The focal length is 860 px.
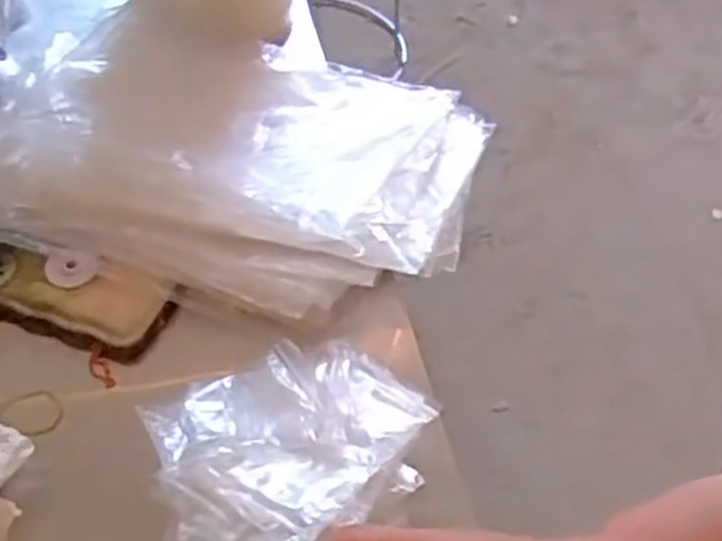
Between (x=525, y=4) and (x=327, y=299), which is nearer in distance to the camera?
(x=327, y=299)

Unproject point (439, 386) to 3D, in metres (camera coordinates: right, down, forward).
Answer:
(0.094, 0.141, 1.036)

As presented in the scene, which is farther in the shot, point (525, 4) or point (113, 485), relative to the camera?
point (525, 4)

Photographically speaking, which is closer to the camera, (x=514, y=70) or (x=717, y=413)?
(x=717, y=413)

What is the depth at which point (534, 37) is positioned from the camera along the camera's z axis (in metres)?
1.583

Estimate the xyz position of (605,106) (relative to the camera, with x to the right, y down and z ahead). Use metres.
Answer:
(0.399, -0.267, 1.473)

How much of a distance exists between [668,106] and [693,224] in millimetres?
272

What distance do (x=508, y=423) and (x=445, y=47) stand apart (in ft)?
2.586

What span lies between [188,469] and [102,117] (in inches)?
11.39

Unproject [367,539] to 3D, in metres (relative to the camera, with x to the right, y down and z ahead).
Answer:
(0.002, 0.109, 0.341)

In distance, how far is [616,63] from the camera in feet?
5.056

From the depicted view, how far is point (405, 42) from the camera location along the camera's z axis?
5.095 feet

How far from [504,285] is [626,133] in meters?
0.441

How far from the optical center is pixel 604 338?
44.08 inches

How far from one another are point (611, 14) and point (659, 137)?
302 millimetres

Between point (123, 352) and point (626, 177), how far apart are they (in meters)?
1.047

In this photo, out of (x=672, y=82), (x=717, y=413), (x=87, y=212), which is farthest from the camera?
(x=672, y=82)

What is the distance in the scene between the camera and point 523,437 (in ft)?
3.303

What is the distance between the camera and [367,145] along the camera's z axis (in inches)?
23.75

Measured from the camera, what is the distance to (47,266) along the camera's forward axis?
0.557 meters

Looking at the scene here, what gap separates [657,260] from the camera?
48.79 inches

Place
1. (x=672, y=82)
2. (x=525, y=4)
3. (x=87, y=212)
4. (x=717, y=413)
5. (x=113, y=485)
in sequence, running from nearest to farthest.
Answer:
(x=113, y=485)
(x=87, y=212)
(x=717, y=413)
(x=672, y=82)
(x=525, y=4)

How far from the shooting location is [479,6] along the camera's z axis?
1645 mm
